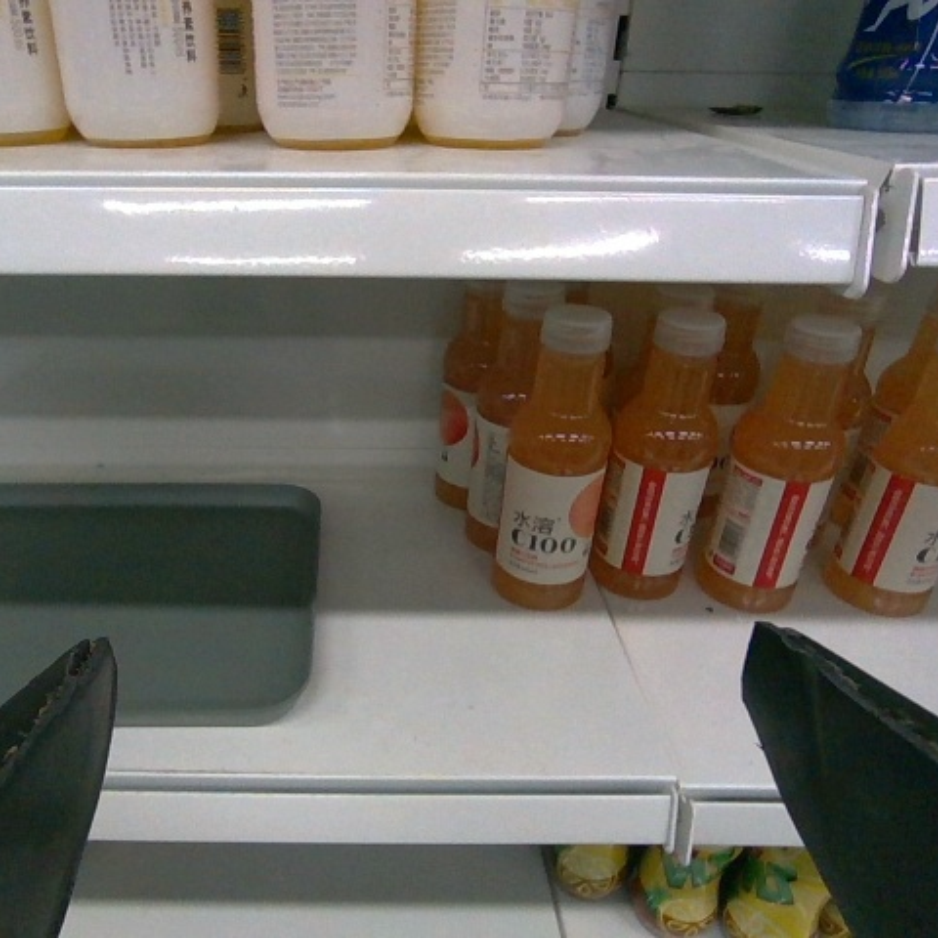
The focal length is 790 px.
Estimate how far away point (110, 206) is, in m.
0.240
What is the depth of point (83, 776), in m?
0.089
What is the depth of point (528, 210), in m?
0.243
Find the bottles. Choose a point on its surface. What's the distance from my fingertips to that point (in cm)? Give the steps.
Where the fingertips would meet: at (429, 660), depth ≈ 10.1 cm
Bottles: at (655, 471), depth ≈ 48.1 cm
Ahead = object depth - fingertip depth = 48.1 - 10.1 = 38.0 cm
Right of the fingertips ≈ 17.3 cm
Down from the fingertips ≈ -3.0 cm
Straight-line distance = sqrt(ahead^2 + right^2 + down^2) = sqrt(38.0^2 + 17.3^2 + (-3.0)^2) = 41.9 cm
